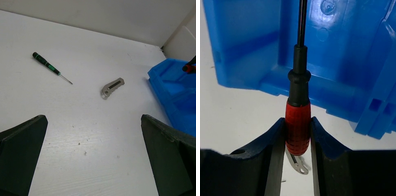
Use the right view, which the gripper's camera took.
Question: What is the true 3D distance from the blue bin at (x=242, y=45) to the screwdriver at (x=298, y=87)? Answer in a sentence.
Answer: Measured in 3D, the distance from the blue bin at (x=242, y=45) to the screwdriver at (x=298, y=87) is 8.9 centimetres.

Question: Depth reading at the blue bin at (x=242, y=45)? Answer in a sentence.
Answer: In camera coordinates, the blue bin at (x=242, y=45) has a depth of 16.6 centimetres.

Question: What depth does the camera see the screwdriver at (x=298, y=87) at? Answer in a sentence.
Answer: Along the camera's viewing axis, the screwdriver at (x=298, y=87) is 11.4 centimetres out.

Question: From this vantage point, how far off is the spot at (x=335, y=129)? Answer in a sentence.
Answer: The scene depth at the spot at (x=335, y=129) is 29.1 centimetres.

